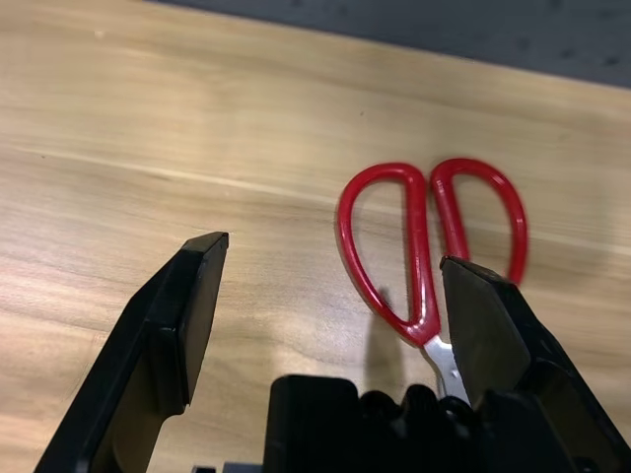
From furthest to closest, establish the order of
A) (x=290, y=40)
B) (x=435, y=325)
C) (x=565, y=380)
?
(x=290, y=40), (x=435, y=325), (x=565, y=380)

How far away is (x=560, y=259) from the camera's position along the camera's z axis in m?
0.17

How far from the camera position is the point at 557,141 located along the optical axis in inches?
7.32

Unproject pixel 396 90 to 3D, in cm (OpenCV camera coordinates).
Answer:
(4.3, -7.6, 19.7)

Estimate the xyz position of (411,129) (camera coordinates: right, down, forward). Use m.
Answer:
(0.048, -0.054, 0.191)

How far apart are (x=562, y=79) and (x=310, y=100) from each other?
12.9 centimetres

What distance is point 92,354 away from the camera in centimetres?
16.5

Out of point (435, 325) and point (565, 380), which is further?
point (435, 325)

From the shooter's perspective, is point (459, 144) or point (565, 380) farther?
point (459, 144)

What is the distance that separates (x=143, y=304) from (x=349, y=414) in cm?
4.8

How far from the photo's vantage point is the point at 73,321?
0.17 metres

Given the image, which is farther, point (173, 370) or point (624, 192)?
point (624, 192)

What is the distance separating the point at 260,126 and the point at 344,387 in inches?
6.13

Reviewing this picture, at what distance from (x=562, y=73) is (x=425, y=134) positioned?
0.272 ft

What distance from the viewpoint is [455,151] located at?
0.19 meters

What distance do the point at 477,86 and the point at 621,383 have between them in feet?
0.49

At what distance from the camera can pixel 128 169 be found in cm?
18.9

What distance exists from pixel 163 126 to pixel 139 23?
0.220 feet

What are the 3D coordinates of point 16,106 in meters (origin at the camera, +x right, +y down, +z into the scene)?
(-0.155, -0.069, 0.201)

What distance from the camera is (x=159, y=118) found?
0.20 m

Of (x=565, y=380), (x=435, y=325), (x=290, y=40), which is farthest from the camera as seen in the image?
(x=290, y=40)

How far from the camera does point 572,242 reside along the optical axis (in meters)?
0.17

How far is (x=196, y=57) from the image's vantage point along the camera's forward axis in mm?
206
